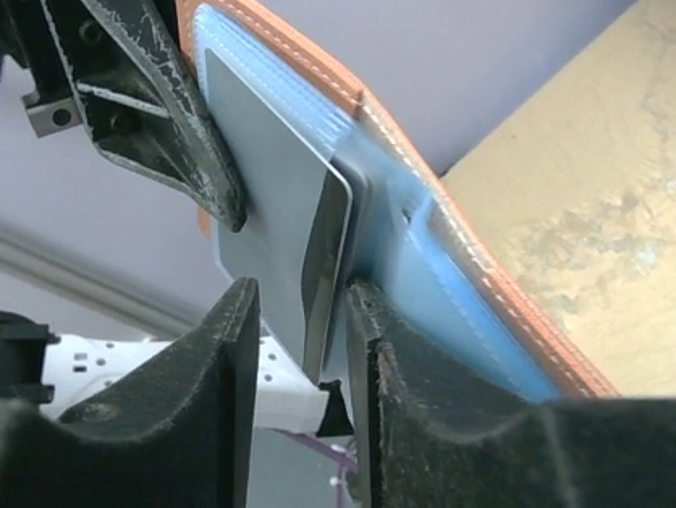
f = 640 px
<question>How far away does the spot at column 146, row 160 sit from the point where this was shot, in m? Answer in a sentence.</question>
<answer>Relative to the camera, the spot at column 146, row 160 sits at a depth of 0.19 m.</answer>
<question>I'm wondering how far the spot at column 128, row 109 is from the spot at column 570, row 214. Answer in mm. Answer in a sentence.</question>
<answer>Taking depth into account, the spot at column 570, row 214 and the spot at column 128, row 109 are 458 mm apart.</answer>
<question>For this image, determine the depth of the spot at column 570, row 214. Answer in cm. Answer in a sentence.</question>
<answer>The spot at column 570, row 214 lies at roughly 57 cm from the camera.</answer>
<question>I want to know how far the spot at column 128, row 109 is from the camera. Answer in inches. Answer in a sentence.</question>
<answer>The estimated depth of the spot at column 128, row 109 from the camera is 8 in.</answer>
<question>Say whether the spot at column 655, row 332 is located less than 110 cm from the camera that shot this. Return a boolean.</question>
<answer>True</answer>
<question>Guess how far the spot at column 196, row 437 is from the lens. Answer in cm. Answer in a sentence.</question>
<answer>The z-distance from the camera to the spot at column 196, row 437 is 6 cm.</answer>
